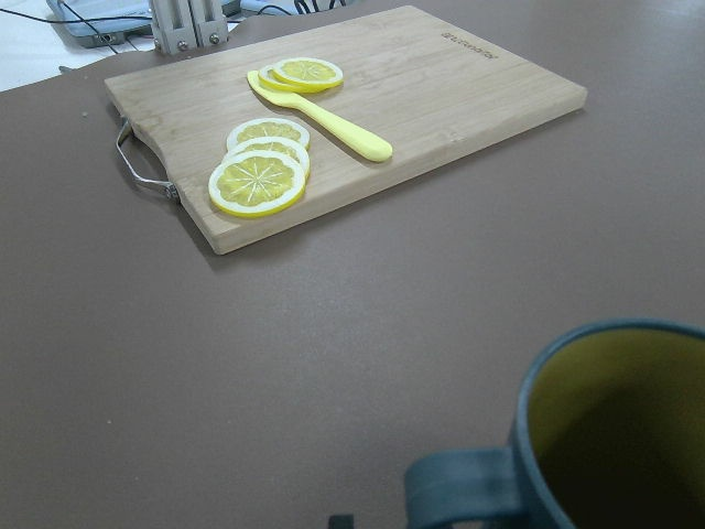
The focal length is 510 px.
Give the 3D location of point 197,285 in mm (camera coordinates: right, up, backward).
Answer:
(-87, -10, -288)

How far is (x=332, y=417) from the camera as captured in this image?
231 millimetres

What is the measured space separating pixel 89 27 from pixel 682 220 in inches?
32.01

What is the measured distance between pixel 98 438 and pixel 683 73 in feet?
1.81

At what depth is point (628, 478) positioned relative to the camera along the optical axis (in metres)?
0.19

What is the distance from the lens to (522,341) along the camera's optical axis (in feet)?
0.85

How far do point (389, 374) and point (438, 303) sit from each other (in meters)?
0.05

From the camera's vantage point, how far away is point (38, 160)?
377 millimetres

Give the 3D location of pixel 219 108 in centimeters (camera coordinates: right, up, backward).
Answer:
(-10.3, 12.3, -39.5)

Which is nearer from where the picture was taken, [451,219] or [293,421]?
[293,421]

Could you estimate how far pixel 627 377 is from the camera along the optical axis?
0.535ft

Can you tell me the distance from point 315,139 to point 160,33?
0.24m

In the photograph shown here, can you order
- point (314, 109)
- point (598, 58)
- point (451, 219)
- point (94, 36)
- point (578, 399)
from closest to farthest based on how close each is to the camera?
1. point (578, 399)
2. point (451, 219)
3. point (314, 109)
4. point (598, 58)
5. point (94, 36)

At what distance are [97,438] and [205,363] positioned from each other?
5.6cm

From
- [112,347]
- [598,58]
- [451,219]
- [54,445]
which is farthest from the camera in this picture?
[598,58]

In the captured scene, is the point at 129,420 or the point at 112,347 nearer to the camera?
the point at 129,420

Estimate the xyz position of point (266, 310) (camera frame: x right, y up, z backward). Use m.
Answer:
(-0.047, -0.023, -0.275)

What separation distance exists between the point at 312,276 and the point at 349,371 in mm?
68

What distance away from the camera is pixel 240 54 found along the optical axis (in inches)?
18.35

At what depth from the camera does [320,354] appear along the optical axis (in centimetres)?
25.5

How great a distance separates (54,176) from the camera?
36.2 cm

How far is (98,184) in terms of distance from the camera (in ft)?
1.17

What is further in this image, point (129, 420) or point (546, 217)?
point (546, 217)
